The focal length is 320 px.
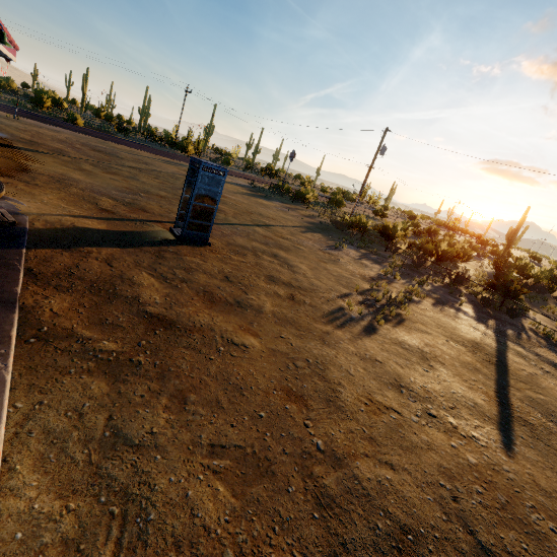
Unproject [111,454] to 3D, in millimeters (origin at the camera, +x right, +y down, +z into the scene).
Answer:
(-1824, 1897, 3525)

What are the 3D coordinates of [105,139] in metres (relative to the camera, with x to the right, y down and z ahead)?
(-15.87, -12.73, 28.61)

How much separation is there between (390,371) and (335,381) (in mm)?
1825

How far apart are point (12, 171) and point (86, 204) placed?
3.71m

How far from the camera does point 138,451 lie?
11.9 feet

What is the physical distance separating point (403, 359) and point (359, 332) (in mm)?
1257

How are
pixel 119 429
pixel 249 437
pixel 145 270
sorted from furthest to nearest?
1. pixel 145 270
2. pixel 249 437
3. pixel 119 429

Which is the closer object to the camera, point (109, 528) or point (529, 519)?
point (109, 528)

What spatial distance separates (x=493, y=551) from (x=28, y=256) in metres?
9.02

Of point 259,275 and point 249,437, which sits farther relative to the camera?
point 259,275

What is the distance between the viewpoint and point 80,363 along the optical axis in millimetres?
4519

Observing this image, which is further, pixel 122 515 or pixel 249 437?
pixel 249 437

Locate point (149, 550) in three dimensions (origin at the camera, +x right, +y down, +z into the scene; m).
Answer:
(-1.12, 2.35, 2.85)

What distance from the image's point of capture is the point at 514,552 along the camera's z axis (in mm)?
4159

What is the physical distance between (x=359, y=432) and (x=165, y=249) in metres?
7.30

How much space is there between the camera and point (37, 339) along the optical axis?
15.4ft

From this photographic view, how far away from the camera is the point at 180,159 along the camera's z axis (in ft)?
111

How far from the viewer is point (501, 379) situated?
30.5ft

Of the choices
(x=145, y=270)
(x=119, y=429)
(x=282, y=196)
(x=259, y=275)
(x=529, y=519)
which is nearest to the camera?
(x=119, y=429)

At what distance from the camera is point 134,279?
724 cm

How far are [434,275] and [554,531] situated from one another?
18.1m

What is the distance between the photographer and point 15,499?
2872 mm

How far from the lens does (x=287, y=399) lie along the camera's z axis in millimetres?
5326
